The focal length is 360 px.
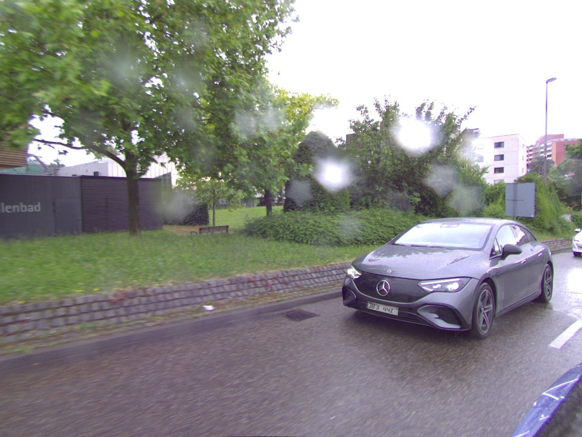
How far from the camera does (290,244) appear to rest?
370 inches

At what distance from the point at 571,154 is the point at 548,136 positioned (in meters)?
19.6

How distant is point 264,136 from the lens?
933cm

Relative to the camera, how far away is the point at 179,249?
23.4 feet

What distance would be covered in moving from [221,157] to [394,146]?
22.4ft

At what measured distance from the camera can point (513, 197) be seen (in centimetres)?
1872

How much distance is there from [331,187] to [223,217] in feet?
110

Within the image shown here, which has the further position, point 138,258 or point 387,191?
point 387,191

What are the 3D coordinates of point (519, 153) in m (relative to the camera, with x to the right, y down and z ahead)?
(49.18, -13.48, 81.74)

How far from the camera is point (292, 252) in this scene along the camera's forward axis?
8334 mm

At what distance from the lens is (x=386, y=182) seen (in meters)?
13.7

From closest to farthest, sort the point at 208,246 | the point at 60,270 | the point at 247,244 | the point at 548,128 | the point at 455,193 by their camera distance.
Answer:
the point at 60,270 → the point at 208,246 → the point at 247,244 → the point at 455,193 → the point at 548,128

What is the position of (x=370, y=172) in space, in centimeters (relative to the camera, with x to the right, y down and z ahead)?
(291, -162, 1347)

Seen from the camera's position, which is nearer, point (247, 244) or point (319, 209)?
point (247, 244)

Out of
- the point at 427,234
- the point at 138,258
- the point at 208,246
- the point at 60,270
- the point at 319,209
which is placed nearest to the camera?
the point at 60,270

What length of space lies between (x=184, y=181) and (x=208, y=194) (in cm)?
458

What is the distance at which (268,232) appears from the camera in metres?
10.3

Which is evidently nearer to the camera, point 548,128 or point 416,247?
point 416,247

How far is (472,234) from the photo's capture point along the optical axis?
7681 mm

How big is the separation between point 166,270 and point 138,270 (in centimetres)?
44

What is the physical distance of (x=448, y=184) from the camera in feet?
49.8

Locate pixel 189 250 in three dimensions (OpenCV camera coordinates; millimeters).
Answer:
(-2119, 648, 7420)

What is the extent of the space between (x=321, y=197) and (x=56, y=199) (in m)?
15.2
